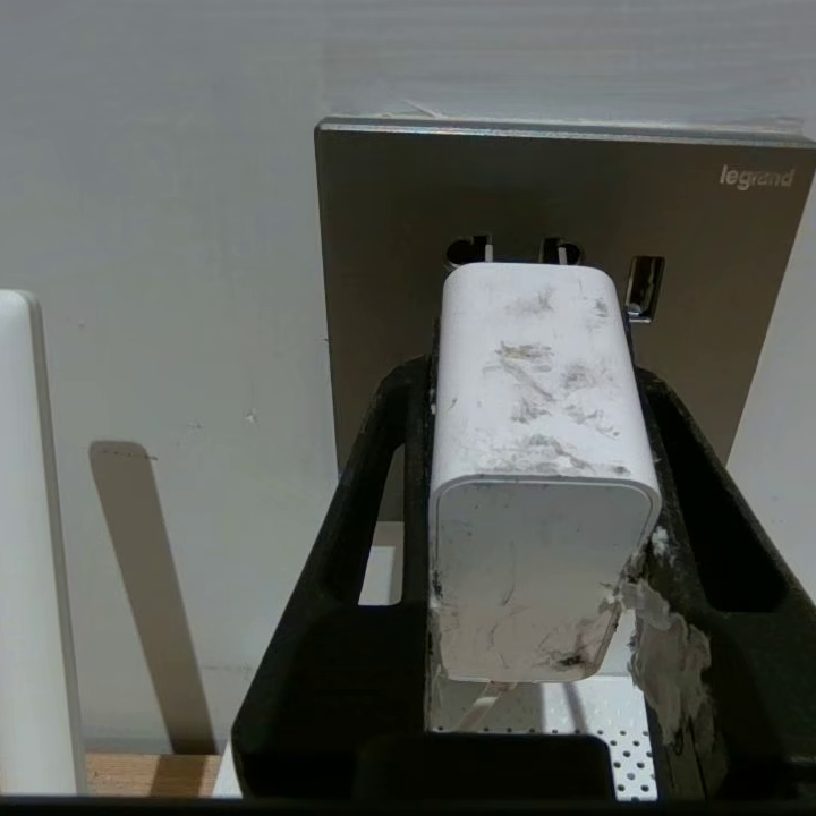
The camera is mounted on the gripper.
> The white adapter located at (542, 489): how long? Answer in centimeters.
Roughly 6.5 cm at its longest.
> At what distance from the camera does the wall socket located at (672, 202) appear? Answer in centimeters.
Somewhere near 12.4 cm.
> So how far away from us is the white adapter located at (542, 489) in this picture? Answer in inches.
It's roughly 3.5 in from the lens.
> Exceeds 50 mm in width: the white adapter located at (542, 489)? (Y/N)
N
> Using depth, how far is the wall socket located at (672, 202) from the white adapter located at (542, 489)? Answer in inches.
2.5 in
